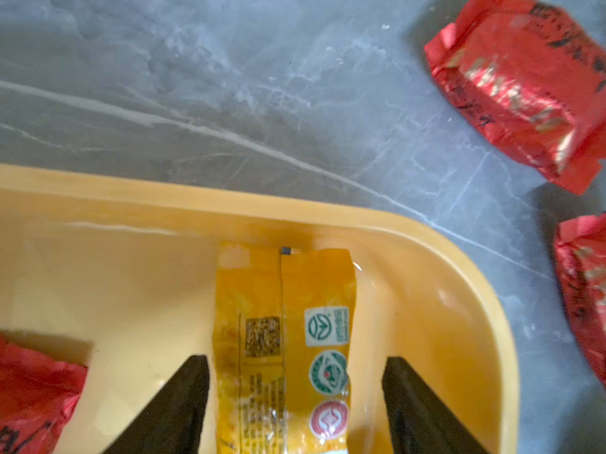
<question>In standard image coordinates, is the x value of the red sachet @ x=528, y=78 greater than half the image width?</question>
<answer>yes</answer>
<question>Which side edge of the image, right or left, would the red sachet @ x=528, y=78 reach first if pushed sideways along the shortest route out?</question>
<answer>right</answer>
